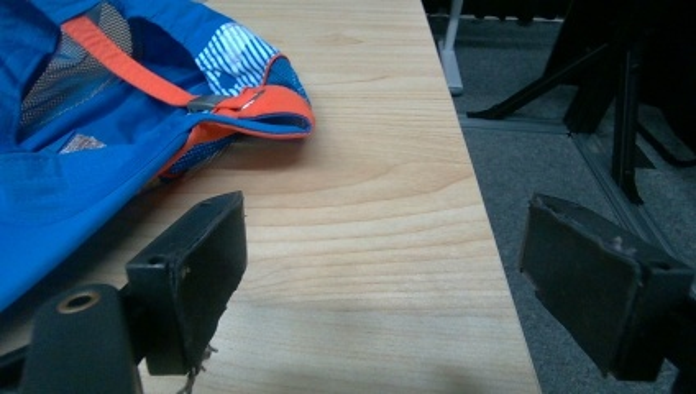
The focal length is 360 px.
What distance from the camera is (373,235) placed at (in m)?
0.155

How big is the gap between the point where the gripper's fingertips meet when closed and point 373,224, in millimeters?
48

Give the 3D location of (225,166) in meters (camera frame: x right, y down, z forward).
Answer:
(-0.063, -0.016, 0.186)

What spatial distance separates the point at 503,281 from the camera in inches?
5.48

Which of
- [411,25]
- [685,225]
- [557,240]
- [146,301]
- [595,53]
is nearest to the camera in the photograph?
[146,301]

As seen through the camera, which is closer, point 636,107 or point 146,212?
point 146,212

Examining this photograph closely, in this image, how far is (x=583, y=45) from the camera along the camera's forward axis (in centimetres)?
109.5

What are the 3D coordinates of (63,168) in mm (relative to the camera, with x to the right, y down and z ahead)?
(-130, -14, 162)

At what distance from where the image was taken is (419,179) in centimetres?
18.0

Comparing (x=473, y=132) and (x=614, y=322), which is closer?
(x=614, y=322)

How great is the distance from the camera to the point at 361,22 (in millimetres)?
332

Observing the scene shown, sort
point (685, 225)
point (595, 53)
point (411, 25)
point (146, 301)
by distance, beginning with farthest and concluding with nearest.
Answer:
1. point (595, 53)
2. point (685, 225)
3. point (411, 25)
4. point (146, 301)

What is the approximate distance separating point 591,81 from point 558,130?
18.6 cm

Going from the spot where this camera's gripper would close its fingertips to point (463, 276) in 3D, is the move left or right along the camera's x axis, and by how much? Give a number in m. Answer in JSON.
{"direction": "right", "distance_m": 0.038}

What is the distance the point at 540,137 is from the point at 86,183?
4.356ft

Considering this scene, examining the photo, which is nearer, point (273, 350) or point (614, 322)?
point (614, 322)

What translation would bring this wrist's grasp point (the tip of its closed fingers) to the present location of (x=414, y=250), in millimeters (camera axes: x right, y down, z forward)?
(20, 14, 38)

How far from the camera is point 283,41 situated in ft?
0.988

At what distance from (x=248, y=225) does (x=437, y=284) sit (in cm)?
8.4

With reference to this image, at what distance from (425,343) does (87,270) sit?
0.133m

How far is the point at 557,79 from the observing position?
3.723ft

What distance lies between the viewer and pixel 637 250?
6.7cm

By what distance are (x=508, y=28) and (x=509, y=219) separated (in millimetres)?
1436

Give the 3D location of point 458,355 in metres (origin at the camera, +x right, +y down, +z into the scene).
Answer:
(0.038, 0.053, 0.120)

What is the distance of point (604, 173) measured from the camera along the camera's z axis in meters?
1.080

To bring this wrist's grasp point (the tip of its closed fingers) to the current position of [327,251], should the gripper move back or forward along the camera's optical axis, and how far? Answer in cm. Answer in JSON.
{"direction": "forward", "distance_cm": 3.6}

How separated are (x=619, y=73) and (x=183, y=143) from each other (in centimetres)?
129.2
